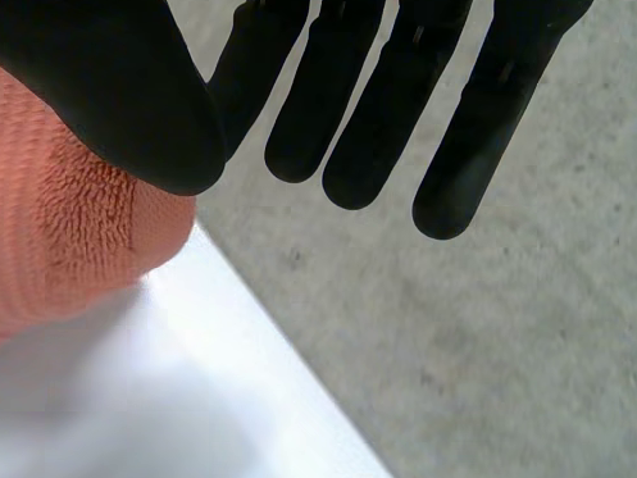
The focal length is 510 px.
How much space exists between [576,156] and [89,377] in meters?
0.485

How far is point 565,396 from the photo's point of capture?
530mm

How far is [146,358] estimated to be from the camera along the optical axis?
41.3 cm

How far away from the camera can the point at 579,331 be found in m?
0.523

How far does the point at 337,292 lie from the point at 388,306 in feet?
0.205

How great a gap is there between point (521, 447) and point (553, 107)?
0.354 metres

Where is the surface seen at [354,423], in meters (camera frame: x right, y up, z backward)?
(0.042, -0.218, -0.608)

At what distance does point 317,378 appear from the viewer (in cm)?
61.8

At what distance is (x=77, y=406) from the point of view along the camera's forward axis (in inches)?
12.97

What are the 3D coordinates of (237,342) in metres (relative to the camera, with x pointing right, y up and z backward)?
(-0.086, -0.110, -0.536)

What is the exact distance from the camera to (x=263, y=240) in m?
0.637

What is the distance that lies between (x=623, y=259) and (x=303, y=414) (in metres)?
0.355

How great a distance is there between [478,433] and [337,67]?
526mm

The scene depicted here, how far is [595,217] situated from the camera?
51.2cm

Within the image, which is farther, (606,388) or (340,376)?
(340,376)

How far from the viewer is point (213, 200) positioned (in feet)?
2.159

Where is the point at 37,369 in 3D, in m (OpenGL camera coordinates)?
(-0.186, -0.087, -0.325)

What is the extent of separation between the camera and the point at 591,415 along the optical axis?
20.59 inches

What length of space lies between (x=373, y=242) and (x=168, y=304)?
0.240 metres
